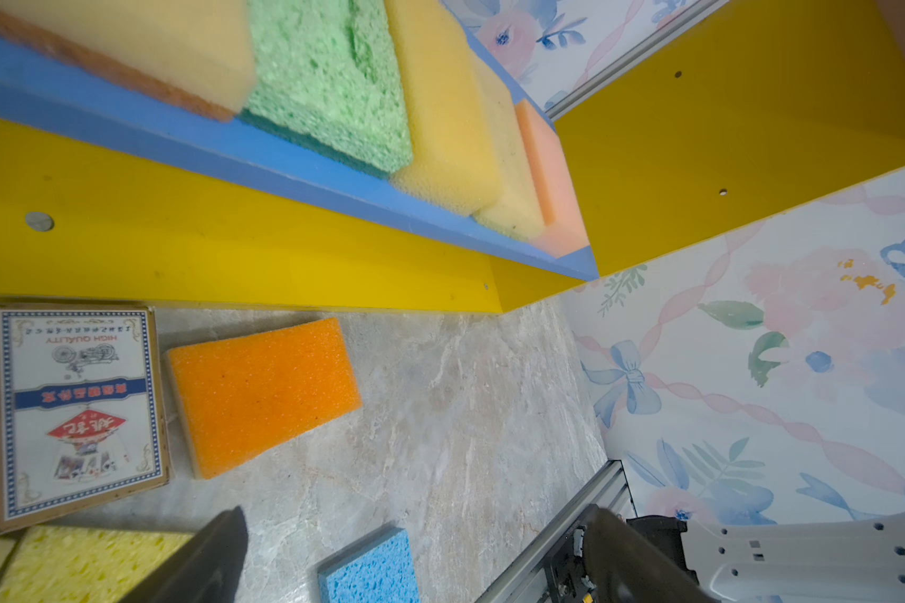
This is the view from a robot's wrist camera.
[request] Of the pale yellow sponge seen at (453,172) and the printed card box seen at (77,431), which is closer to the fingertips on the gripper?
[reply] the pale yellow sponge
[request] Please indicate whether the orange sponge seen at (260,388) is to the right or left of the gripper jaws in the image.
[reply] left
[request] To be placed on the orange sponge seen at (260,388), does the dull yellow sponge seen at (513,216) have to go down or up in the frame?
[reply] down
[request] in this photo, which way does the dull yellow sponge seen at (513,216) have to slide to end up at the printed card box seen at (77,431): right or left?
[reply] left
